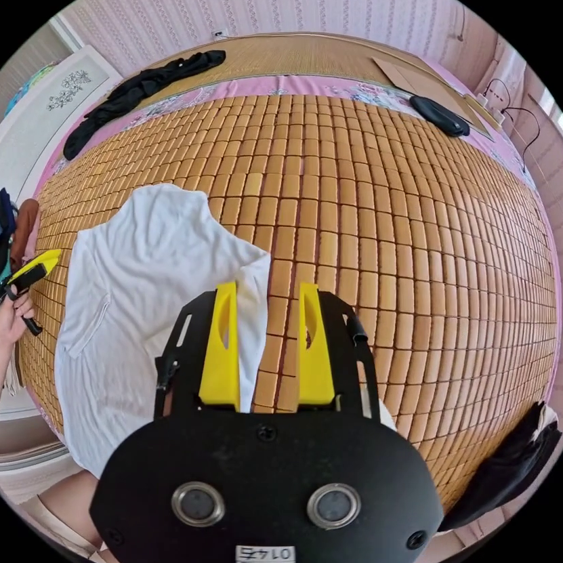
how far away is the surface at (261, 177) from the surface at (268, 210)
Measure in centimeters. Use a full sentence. The segment joining the surface at (268, 210) and the surface at (261, 177) has a length of 5.4 cm.
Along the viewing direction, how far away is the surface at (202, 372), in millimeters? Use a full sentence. The estimated depth of the surface at (202, 372) from the camera is 63 mm.
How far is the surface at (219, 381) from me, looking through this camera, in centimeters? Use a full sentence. The distance between the lens and the surface at (219, 381) is 6.1 cm.
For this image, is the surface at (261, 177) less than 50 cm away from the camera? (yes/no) Yes
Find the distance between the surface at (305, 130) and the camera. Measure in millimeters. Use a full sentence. The z-distance from the camera to the surface at (305, 130) is 241 mm.
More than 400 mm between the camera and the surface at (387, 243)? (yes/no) No
